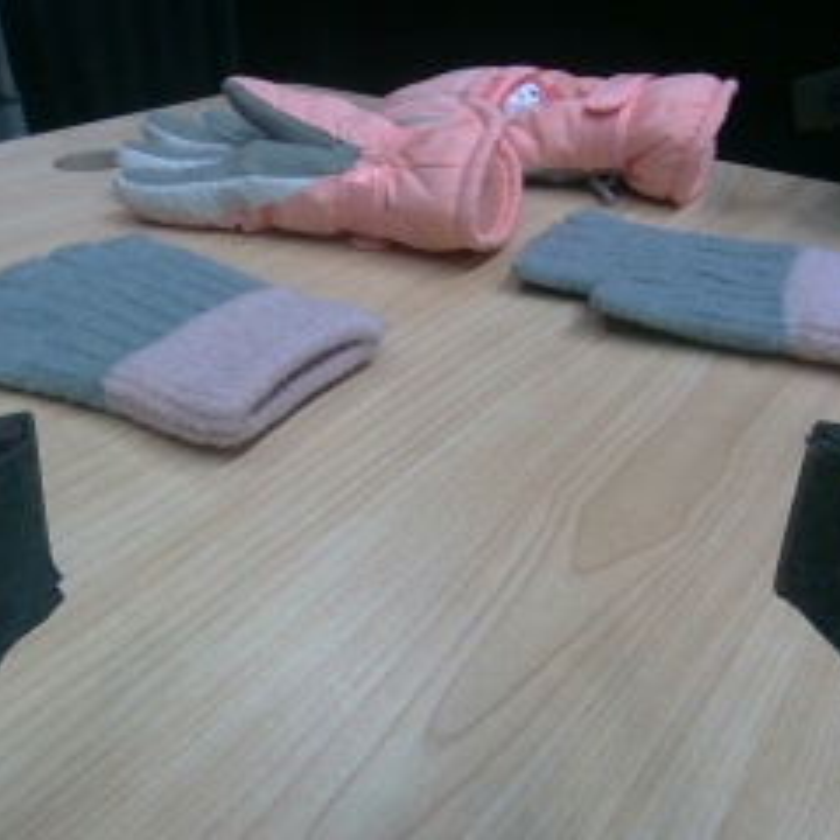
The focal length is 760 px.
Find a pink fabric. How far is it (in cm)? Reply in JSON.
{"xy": [628, 124], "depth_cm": 38.1}
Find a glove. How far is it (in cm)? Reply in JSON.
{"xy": [134, 330], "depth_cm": 25.3}
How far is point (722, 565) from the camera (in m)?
0.181
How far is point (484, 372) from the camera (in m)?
0.256
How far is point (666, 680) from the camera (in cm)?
15.4
